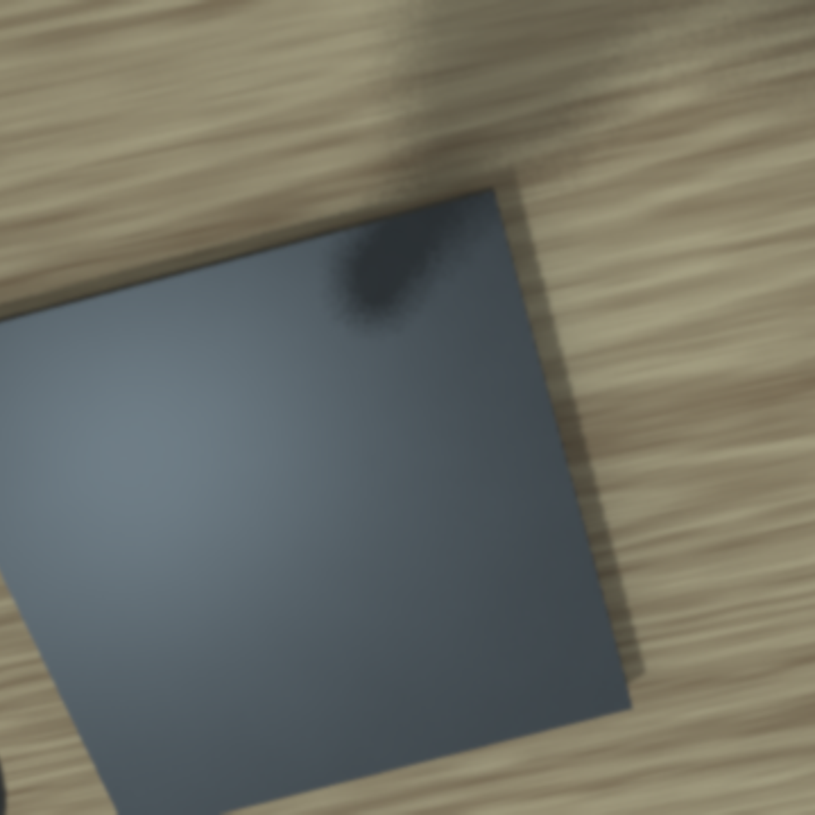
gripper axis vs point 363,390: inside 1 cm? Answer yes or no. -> no
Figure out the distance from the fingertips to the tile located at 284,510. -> 9.0 cm
